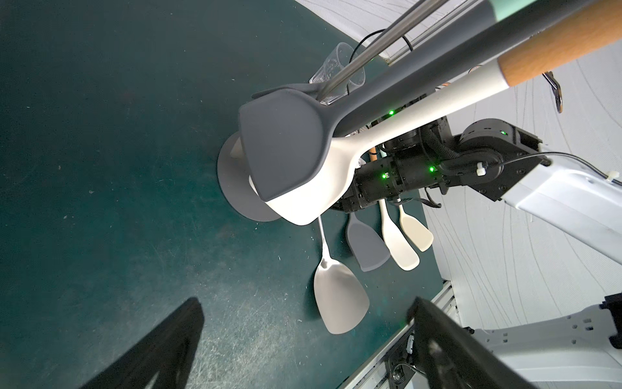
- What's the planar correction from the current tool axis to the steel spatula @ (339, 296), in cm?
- The gripper should go 5.4 centimetres right and 22.3 centimetres down.
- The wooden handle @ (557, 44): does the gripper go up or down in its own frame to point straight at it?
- To aim directly at the wooden handle @ (557, 44), the end effector must shift, in its own frame, up.
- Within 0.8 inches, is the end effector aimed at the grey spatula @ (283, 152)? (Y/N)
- N
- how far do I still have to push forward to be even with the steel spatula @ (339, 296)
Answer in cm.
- Roughly 18.3 centimetres.
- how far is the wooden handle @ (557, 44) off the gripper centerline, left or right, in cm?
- Should be 11.3 centimetres right.
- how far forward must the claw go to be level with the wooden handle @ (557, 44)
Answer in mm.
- Looks like 52 millimetres.
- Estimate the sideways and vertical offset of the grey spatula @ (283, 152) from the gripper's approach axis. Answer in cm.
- To center the grey spatula @ (283, 152) on the tool axis, the gripper moves 2.2 centimetres left and 2.5 centimetres up.
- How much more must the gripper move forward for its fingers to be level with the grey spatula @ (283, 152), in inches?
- Close to 5.1 inches.
